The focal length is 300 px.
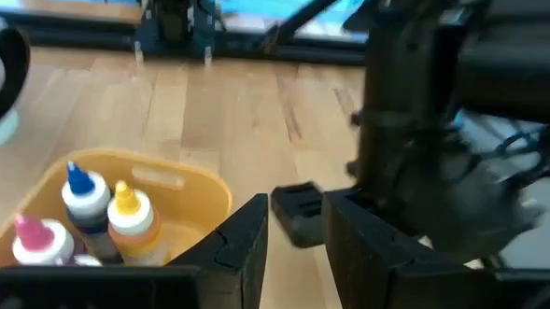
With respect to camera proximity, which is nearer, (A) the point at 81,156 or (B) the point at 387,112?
(B) the point at 387,112

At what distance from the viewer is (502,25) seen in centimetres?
13.7

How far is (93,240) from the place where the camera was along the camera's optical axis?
0.218 metres

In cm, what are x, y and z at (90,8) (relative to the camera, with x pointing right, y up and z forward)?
(-34.4, 27.1, 55.1)

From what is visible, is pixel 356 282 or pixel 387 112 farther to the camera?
pixel 387 112

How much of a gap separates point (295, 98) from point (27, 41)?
1.105 feet

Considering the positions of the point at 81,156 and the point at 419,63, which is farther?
the point at 81,156

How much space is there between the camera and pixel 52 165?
324 mm

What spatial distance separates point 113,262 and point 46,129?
221 millimetres

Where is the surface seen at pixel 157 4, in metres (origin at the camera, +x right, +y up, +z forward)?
(-0.174, 0.222, 0.441)

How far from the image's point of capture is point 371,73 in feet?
0.621

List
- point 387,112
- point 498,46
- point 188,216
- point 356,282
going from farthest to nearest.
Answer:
point 188,216 > point 387,112 > point 498,46 > point 356,282

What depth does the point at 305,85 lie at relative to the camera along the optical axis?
1.655ft

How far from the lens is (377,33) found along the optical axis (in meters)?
0.178

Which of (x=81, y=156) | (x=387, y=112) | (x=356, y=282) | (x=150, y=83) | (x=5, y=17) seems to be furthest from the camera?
(x=5, y=17)

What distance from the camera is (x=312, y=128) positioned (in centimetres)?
43.4

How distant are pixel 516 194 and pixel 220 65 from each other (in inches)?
17.20

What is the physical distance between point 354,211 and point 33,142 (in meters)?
0.393

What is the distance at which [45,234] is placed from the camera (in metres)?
0.174

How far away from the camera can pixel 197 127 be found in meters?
0.398

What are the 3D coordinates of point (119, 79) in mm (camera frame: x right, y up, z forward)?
(-227, 109, 437)

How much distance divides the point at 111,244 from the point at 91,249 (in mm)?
18

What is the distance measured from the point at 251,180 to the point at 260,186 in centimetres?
1.2
